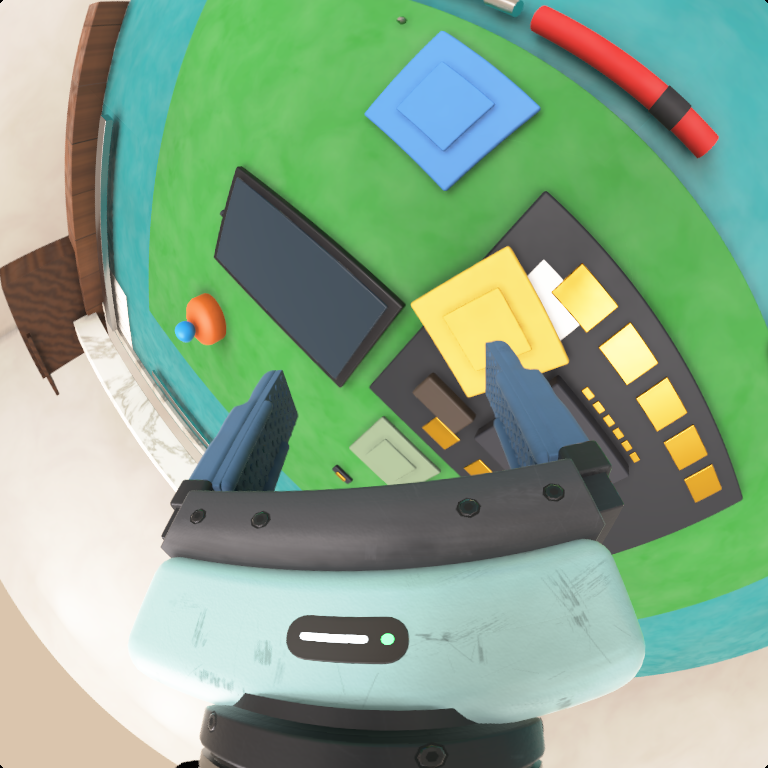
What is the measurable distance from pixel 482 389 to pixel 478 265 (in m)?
0.091

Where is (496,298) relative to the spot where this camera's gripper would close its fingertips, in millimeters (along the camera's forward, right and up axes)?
(36, 69, 52)

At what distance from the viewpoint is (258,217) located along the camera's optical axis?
0.852 feet

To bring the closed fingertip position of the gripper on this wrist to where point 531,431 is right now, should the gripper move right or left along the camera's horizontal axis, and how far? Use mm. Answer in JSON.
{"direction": "right", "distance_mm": 42}

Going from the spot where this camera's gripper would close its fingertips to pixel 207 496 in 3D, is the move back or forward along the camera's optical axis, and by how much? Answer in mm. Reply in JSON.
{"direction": "back", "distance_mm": 84}

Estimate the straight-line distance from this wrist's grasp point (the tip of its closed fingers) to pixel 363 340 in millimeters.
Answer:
126

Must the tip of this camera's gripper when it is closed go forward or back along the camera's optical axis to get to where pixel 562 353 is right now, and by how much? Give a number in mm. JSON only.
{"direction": "forward", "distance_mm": 31}

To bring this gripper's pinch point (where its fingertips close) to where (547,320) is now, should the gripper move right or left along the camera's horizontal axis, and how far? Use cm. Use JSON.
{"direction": "right", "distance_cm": 10.0}

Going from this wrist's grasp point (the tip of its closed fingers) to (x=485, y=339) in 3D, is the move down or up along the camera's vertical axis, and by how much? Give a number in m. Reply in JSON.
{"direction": "up", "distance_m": 0.028}

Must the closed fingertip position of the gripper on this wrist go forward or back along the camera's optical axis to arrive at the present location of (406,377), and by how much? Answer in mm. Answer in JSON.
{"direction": "forward", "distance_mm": 117}

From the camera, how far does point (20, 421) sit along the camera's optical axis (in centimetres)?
88.7

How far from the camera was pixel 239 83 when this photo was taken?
0.197 metres

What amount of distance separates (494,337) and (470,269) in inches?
1.85

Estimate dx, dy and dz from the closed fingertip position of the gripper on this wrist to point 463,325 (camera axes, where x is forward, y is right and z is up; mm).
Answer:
(58, 53, 38)

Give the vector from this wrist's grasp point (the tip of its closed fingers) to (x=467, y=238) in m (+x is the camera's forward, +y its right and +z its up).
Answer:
(0.041, 0.054, 0.094)

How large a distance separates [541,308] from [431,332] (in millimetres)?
81

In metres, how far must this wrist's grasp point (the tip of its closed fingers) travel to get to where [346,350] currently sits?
0.141

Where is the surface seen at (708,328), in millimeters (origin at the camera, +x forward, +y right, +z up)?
(130, 205, 35)

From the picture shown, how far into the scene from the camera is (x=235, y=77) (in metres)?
0.194

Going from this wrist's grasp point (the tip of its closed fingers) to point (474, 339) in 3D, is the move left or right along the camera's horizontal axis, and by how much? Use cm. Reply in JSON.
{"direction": "right", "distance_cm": 6.0}
